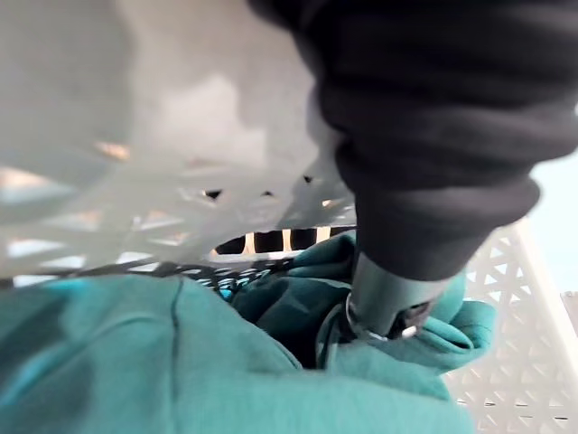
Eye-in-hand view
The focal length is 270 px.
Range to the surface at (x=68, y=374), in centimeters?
It's roughly 6.2 cm from the lens.
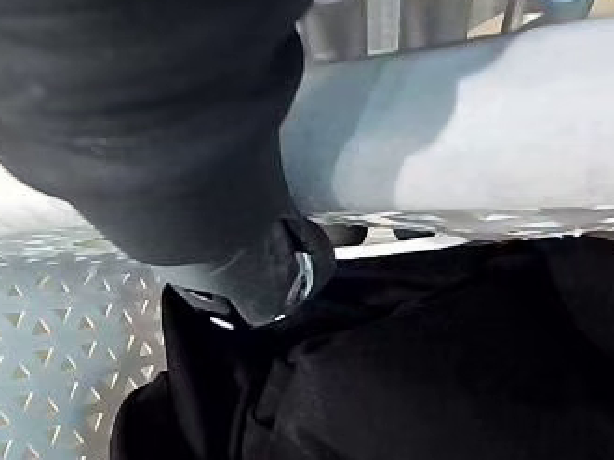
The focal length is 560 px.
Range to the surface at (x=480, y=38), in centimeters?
It's roughly 6.8 cm from the lens.
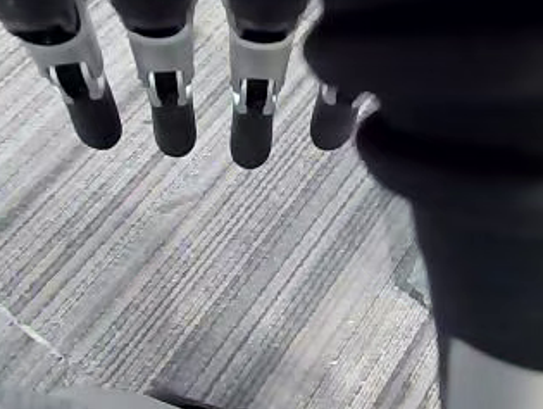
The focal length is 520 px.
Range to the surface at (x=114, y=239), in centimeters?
It's roughly 54.6 cm from the lens.
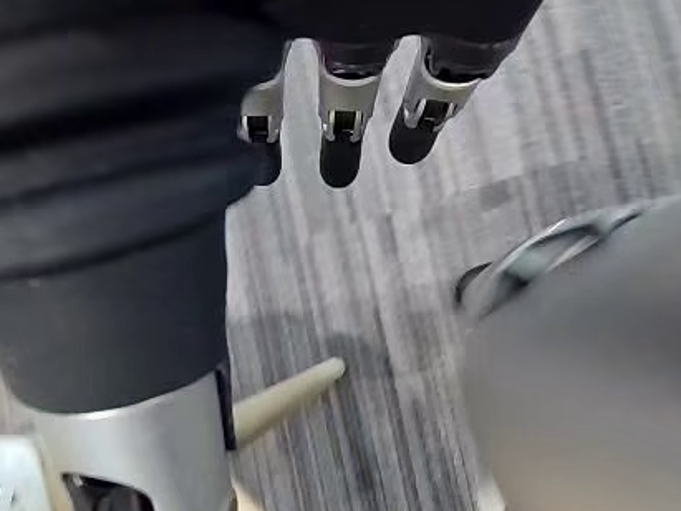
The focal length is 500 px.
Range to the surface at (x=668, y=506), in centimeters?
It's roughly 12.6 cm from the lens.
